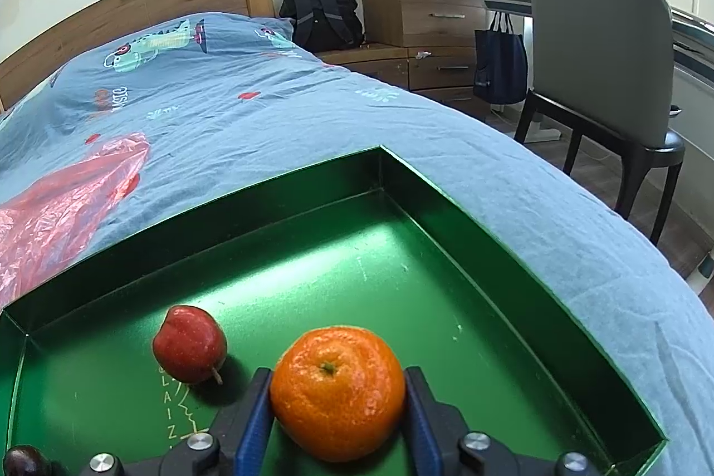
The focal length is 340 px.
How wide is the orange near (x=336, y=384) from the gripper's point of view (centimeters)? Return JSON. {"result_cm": 4.2}
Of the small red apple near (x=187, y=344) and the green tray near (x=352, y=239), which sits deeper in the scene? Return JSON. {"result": "green tray"}
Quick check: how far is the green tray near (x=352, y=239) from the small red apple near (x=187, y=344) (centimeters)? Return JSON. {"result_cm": 10.9}
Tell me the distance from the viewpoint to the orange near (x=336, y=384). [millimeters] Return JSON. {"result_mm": 94}
